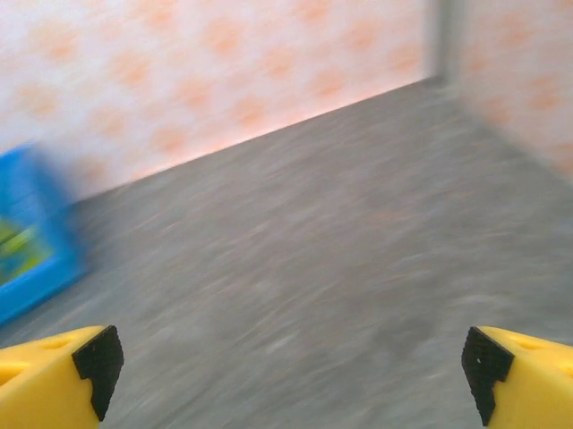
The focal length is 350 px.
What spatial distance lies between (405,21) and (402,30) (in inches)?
0.53

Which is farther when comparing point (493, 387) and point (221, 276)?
point (221, 276)

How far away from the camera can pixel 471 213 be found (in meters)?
0.384

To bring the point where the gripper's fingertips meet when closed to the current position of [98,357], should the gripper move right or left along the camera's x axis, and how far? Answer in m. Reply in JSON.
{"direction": "left", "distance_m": 0.046}

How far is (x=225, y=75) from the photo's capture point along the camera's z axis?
1.804ft

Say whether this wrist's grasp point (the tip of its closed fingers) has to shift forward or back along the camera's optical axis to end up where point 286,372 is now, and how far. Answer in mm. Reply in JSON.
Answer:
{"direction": "forward", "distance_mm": 218}

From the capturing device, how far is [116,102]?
1.756 feet

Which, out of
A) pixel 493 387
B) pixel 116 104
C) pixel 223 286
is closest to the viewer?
pixel 493 387

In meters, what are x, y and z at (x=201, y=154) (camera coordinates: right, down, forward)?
(-0.157, -0.103, 0.624)

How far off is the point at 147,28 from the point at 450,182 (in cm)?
45.6

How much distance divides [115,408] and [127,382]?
2.4 cm

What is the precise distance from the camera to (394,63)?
1.981 ft

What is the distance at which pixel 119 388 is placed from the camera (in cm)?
33.7

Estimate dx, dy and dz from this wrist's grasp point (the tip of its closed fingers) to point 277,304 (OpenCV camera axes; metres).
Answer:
(-0.014, 0.061, 0.269)

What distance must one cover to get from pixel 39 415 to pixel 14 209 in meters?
0.614

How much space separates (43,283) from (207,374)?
22.9 centimetres

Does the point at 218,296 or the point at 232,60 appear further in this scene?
the point at 232,60

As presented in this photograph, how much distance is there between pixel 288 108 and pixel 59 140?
0.375 metres

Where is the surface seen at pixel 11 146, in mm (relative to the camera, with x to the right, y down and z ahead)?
(-433, -102, 538)

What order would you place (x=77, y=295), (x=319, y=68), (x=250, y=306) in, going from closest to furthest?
(x=250, y=306) < (x=77, y=295) < (x=319, y=68)

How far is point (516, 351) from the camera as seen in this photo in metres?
0.074

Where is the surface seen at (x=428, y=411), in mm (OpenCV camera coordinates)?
(106, 153, 265)

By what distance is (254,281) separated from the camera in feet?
1.272

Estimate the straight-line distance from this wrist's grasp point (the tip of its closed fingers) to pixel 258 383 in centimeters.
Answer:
24.8

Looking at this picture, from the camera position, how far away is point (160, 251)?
0.457 m

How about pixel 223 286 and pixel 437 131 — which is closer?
pixel 223 286

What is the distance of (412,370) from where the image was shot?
0.288 metres
